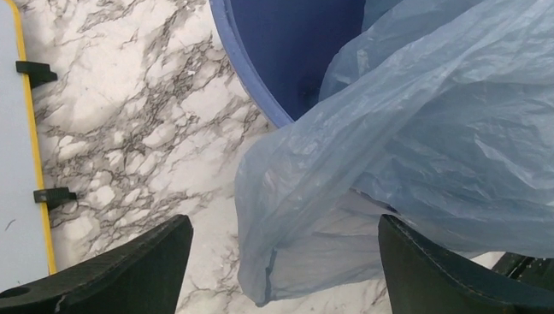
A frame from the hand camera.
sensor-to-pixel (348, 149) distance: 11 centimetres
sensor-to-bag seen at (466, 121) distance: 11 centimetres
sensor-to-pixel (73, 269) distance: 10 centimetres
